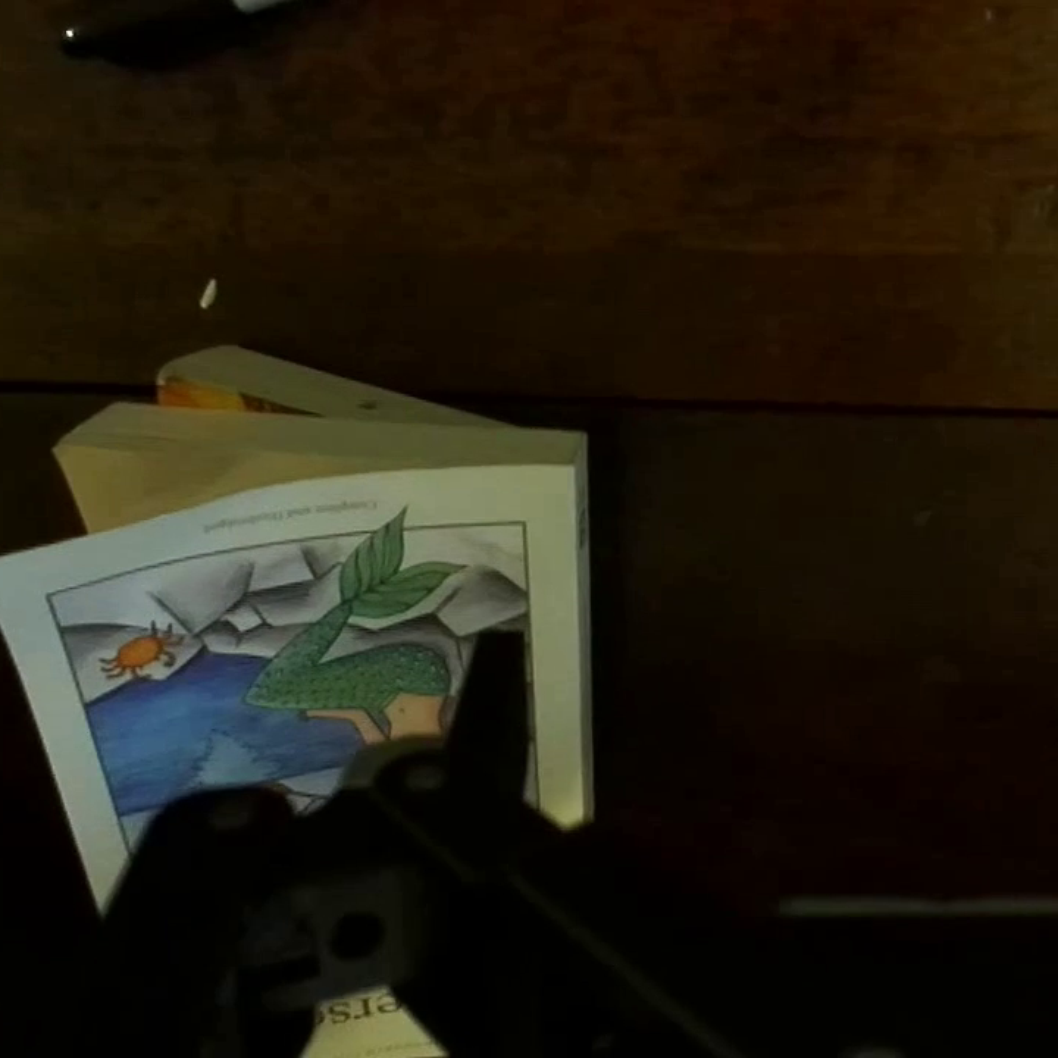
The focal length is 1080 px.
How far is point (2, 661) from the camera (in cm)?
38.1
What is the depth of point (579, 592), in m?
0.272
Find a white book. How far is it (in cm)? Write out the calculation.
Location: (238, 634)
Edge pixels: (36, 720), (585, 627)
Span in pixels = √((585 - 36)² + (720 - 627)²) = 557 px
Actual span ≈ 12.5 cm
Distance = focal length × actual span / span in pixels = 1080 × 12.5 / 557 = 24.2 cm
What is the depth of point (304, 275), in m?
0.303
